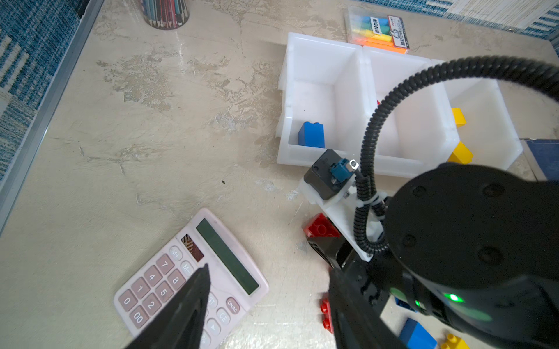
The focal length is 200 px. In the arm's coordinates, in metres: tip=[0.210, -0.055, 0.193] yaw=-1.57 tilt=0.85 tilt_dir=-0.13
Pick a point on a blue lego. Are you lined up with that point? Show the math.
Blue lego: at (311, 134)
Where the gripper would land if lowered straight down: (250, 264)
Gap right in the image ≈ 0.088 m
Gap up in the image ≈ 0.167 m
Image right, in the arm's axes = (cos(yaw), sin(yaw)) = (cos(-1.57), sin(-1.57)) = (0.001, -1.000)
Image up, in the arm's axes = (-sin(yaw), cos(yaw)) = (1.000, 0.001)
Move = gap right · image right + gap up · image up = 0.088 · (0.001, -1.000) + 0.167 · (1.000, 0.001) = (0.167, -0.088) m
Goal = tip + move = (0.210, -0.055) + (0.167, -0.088) = (0.377, -0.143) m
Distance to move = √(0.167² + (-0.088)²) = 0.189 m
Lined up (within 0.02 m)? 0.189 ≥ 0.02, so no
